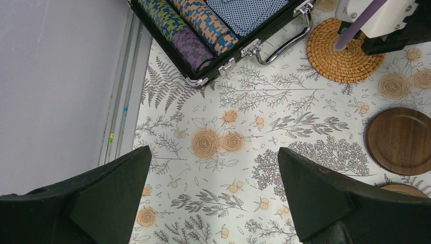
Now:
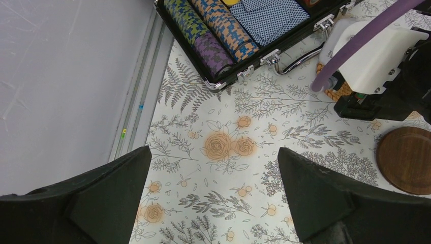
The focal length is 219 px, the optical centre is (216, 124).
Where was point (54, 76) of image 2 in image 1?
[27, 87]
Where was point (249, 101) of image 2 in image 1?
[233, 95]
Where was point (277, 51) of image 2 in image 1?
[258, 40]
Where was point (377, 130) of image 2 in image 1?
[365, 114]
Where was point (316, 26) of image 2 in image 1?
[295, 11]
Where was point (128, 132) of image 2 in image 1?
[115, 136]
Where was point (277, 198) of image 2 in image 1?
[269, 191]
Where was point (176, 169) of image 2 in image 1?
[165, 170]
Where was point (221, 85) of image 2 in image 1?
[203, 80]
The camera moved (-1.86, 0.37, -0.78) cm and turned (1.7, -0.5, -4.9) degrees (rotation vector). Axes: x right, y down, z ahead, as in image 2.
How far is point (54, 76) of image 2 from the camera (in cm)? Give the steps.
Match in image 1: (27, 87)
Lens distortion: small
Corrected for the turn = (27, 87) rotated by (-1.7, 0.5, 4.9) degrees = (35, 78)
Parallax in x = 35 − 54 = -19 px
Pixels from centre = 35 − 216 = -181 px
Depth = (focal length × move right − pixels from centre × move ahead) ÷ parallax = (219 × (-1.86) − (-181) × (-0.78)) ÷ (-19) = (-407.34 − 141.18) ÷ (-19) = -548.52 ÷ (-19) = 28.9 cm
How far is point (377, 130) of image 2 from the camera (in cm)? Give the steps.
Match in image 1: (365, 114)
Lens distortion: small
Corrected for the turn = (365, 114) rotated by (-1.7, 0.5, 4.9) degrees = (368, 133)
Parallax in x = 368 − 377 = -9 px, too small to triangulate
Depth by eye ≈ 30.8 cm
